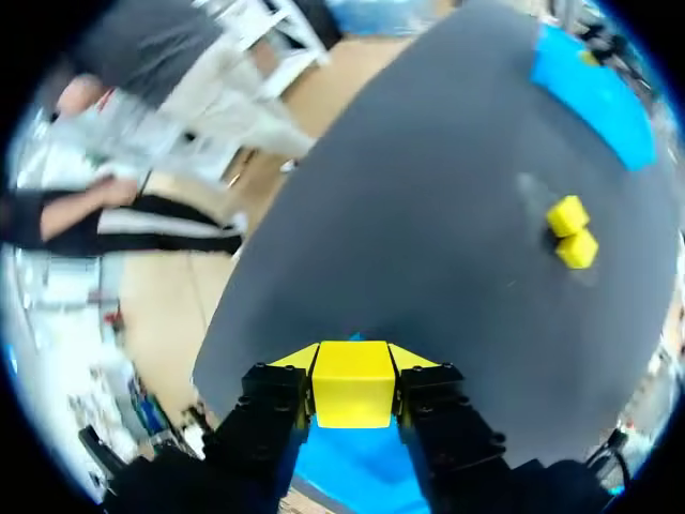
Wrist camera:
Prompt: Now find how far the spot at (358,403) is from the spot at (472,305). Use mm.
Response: 159 mm

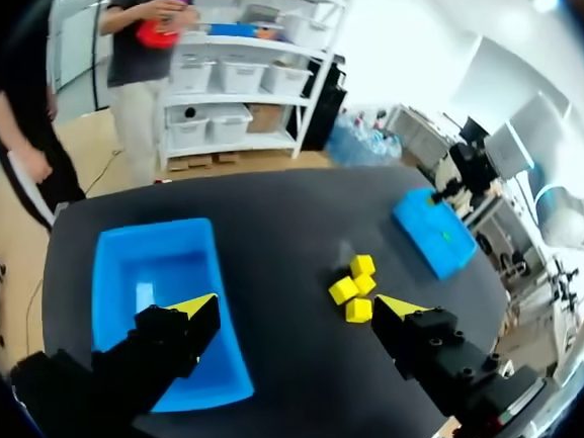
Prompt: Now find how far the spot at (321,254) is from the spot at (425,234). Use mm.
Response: 267 mm

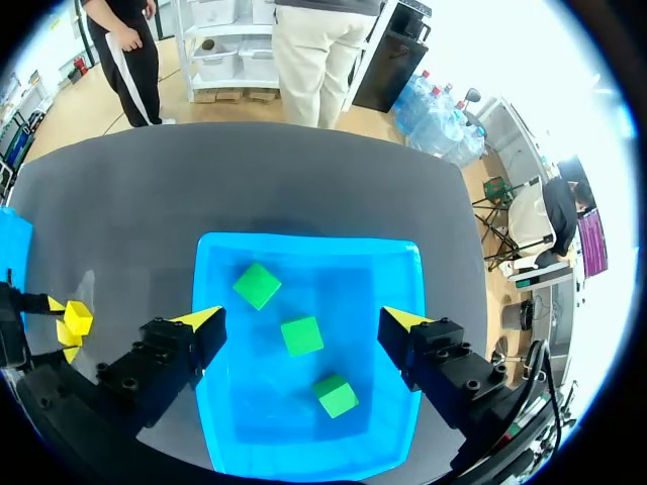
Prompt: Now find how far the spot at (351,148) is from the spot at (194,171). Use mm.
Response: 202 mm

